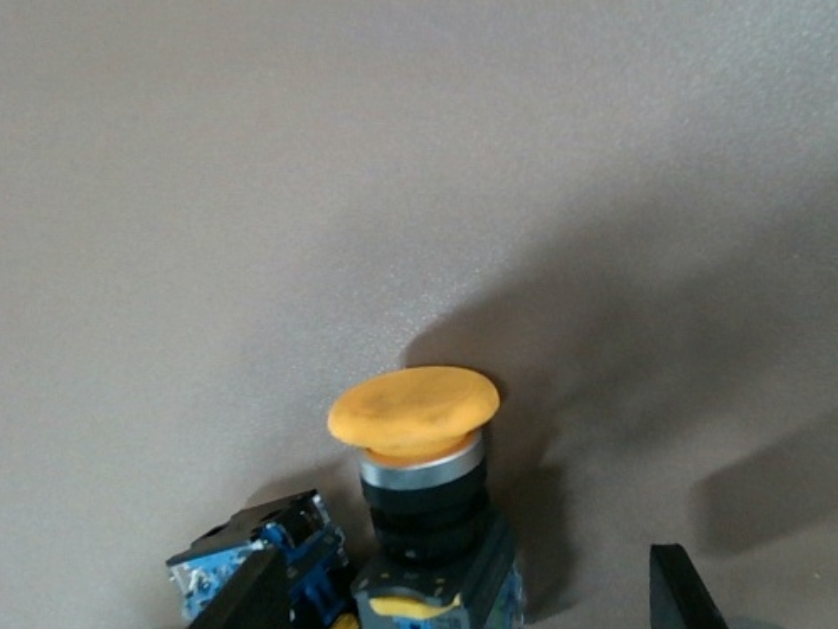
- How long is the yellow-capped button at x=416, y=414? Measure in centimetres. Answer in a sentence.
- The overall length of the yellow-capped button at x=416, y=414 works out to 3.6 cm.
